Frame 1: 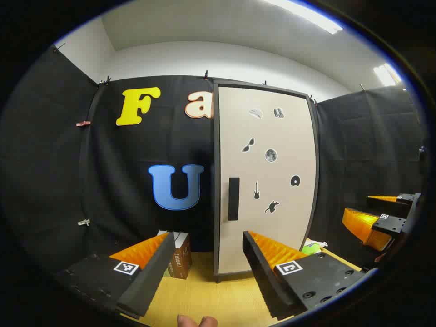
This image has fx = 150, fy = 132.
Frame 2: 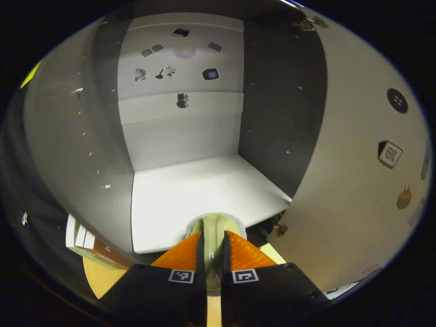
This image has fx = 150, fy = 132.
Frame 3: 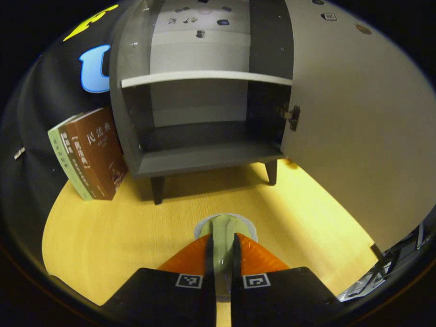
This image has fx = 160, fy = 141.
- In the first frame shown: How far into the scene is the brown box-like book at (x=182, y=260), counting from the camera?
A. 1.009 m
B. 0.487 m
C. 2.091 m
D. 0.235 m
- B
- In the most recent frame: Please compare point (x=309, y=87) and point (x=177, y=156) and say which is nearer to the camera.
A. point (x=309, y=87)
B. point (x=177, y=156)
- A
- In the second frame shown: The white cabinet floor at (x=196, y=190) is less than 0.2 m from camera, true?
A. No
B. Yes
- A
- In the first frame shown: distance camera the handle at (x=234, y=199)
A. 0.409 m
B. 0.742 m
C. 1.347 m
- A
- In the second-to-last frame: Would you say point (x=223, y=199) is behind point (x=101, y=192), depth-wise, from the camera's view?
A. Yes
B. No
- A
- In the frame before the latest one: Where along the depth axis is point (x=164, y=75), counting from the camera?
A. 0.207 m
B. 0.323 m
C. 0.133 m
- B
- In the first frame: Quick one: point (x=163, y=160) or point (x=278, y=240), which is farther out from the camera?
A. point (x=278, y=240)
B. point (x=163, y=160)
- B
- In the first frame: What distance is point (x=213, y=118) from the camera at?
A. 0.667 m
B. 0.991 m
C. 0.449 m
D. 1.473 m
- C
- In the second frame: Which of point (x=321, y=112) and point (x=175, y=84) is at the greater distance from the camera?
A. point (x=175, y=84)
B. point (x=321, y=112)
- A
